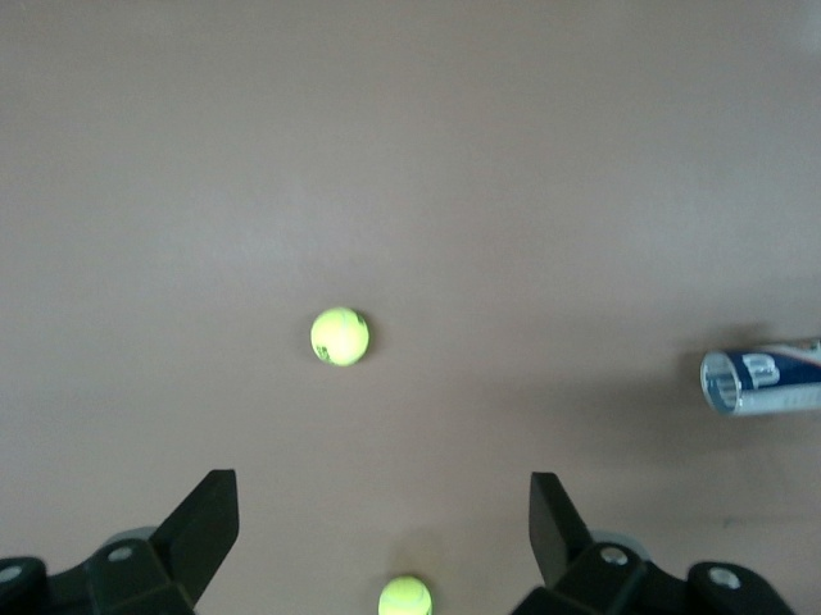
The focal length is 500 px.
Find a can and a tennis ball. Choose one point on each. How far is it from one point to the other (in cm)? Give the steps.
Can: at (767, 378), depth ≈ 54.5 cm
Tennis ball: at (340, 336), depth ≈ 57.9 cm
Difference in the image plane ≈ 47.9 cm
Depth difference = 57.9 − 54.5 = 3.4 cm
Straight-line distance = √(difference in the image plane² + depth difference²) = √(47.9² + 3.4²) = 48.0 cm
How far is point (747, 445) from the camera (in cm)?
62.6
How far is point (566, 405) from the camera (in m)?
0.631
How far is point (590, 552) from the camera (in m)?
0.108
